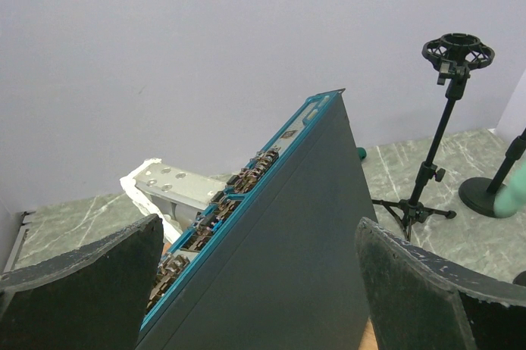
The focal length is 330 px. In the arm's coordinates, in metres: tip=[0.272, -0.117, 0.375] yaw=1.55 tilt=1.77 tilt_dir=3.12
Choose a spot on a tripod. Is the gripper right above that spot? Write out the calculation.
Tripod: at (456, 53)
Going straight down, the gripper lands: below the picture
Offset right in the picture ≈ 0.256 m
Offset up in the picture ≈ 0.358 m
Picture right, in the arm's axes = (cos(yaw), sin(yaw)) = (cos(1.55), sin(1.55)) = (0.021, 1.000)
Picture up, in the arm's axes = (-sin(yaw), cos(yaw)) = (-1.000, 0.021)
Move = offset right · picture right + offset up · picture up = 0.256 · (0.021, 1.000) + 0.358 · (-1.000, 0.021) = (-0.353, 0.264) m
New position = tip + move = (0.272, -0.117) + (-0.353, 0.264) = (-0.081, 0.147) m
Distance to move = √((-0.353)² + 0.264²) = 0.441 m
Lined up (within 0.02 m)? 0.441 ≥ 0.02, so no
